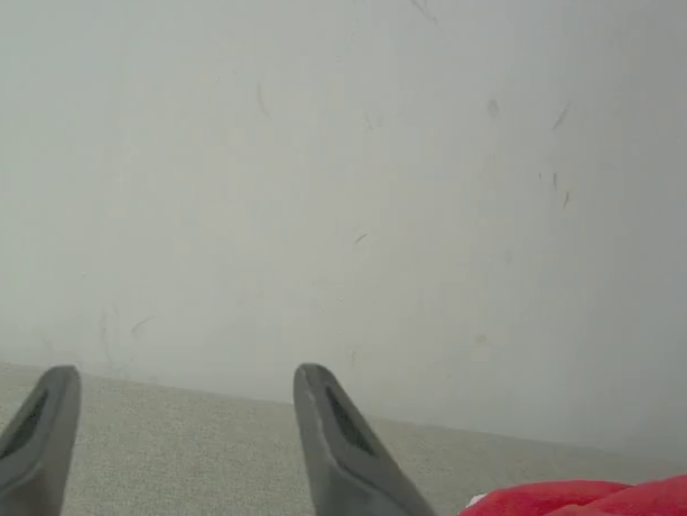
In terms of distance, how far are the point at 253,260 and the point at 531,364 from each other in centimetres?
32.0

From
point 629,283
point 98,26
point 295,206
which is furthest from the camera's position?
point 629,283

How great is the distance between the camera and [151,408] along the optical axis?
14.92 inches

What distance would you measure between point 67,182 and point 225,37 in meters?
0.189

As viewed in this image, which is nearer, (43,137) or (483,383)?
(43,137)

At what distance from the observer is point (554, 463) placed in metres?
0.458

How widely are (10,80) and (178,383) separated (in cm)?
33.5

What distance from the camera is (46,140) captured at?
0.457 meters

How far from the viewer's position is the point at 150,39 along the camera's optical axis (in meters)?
0.453

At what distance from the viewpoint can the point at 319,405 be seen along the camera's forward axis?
90 millimetres

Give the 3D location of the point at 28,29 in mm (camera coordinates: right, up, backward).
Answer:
(-258, 193, -427)

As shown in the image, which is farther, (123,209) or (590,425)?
(590,425)

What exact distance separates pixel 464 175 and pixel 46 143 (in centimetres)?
38.1

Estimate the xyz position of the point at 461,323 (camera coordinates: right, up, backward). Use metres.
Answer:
(0.116, -0.068, -0.609)

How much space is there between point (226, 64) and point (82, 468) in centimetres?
34.4

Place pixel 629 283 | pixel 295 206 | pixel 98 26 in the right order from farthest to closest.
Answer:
pixel 629 283, pixel 295 206, pixel 98 26

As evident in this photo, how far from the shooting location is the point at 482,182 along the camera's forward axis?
0.560m

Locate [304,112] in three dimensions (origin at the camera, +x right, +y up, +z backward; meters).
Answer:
(-0.036, 0.127, -0.502)

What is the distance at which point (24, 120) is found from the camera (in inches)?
17.62

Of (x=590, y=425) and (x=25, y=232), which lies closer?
(x=25, y=232)

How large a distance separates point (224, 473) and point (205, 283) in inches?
9.64

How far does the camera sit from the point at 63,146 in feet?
1.517

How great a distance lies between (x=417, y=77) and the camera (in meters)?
0.514
